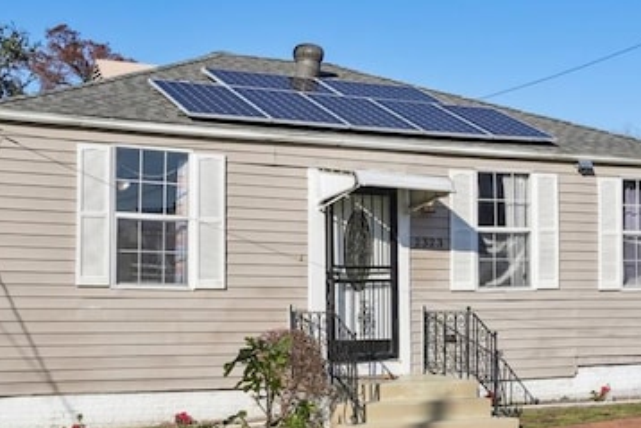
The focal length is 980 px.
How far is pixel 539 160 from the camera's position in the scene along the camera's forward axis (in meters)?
13.4

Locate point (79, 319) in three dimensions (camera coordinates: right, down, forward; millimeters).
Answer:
(-2642, 1164, 10881)

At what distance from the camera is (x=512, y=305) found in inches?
516

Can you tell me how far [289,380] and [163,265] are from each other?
2.06m

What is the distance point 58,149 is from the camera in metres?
10.9

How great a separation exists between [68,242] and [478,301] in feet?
17.5

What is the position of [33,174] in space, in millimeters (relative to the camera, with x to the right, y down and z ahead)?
(-3108, -422, 10822)

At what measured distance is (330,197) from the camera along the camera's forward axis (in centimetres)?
1191

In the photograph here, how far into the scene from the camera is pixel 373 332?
12.5 metres

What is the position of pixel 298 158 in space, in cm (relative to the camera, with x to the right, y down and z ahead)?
(-27, -68, 1214)

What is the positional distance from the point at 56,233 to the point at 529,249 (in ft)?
20.5

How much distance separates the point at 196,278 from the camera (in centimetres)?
1144

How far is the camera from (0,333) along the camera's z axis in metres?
10.5

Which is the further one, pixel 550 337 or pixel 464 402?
pixel 550 337

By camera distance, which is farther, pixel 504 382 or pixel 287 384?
pixel 504 382

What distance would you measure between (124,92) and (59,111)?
1.39 meters

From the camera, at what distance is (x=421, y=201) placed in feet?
41.4

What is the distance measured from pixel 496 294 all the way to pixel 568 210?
5.32 ft

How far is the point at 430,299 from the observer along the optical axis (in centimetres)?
1267

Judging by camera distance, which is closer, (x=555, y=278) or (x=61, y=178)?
(x=61, y=178)

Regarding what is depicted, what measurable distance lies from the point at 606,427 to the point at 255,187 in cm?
496
